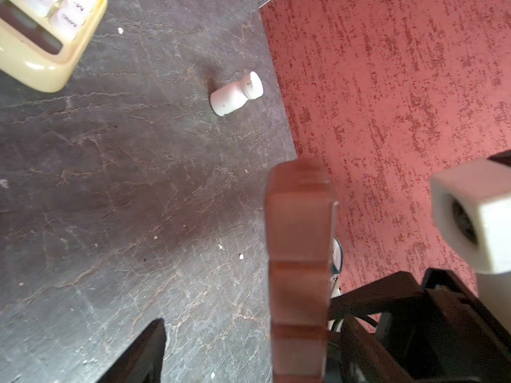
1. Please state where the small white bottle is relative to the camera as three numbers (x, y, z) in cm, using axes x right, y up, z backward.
(-3.2, 12.2, -34.5)
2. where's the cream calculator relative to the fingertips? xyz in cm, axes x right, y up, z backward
(-15.1, 15.8, -7.0)
